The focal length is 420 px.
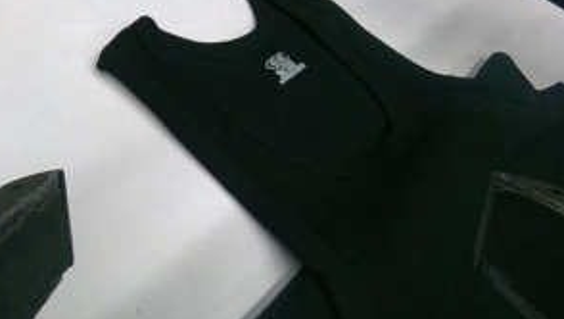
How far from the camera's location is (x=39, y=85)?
231 mm

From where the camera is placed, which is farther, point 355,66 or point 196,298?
point 355,66

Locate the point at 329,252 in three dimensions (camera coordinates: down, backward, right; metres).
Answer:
(0.050, -0.229, 0.025)

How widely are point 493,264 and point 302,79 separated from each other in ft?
0.765

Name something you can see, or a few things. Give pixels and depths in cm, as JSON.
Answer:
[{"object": "small white label", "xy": [286, 72], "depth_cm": 30.6}]

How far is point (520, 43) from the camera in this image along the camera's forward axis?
0.458 meters

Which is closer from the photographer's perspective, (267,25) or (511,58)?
(267,25)

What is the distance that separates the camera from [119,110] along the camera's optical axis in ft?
0.789

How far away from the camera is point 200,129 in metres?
0.248

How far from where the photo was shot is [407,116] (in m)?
0.320

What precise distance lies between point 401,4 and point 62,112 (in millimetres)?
340

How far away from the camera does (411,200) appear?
0.899 feet

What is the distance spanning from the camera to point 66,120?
22.4 cm

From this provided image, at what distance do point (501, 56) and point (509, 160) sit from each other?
122 millimetres

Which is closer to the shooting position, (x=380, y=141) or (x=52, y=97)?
(x=52, y=97)

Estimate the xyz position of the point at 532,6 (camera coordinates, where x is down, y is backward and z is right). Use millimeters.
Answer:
(-179, -521, 292)

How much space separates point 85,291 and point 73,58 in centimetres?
15.0

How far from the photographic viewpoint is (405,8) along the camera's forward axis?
423 mm
